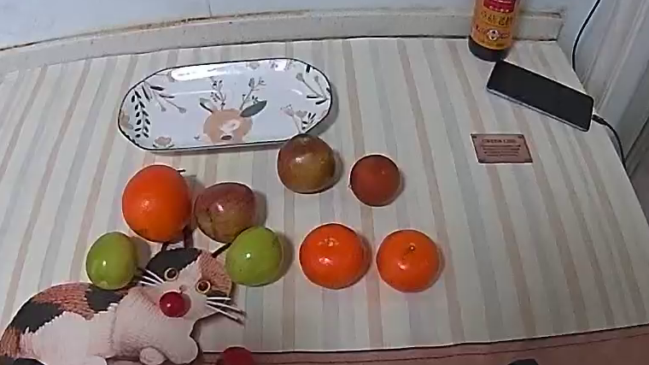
For a narrow frame that holds only half the photo, left or right, which half should go in so the phone is excluded? Answer: left
Swinging the camera to the left, is the phone lost from view earlier or later than the middle of the current shot? Answer: earlier
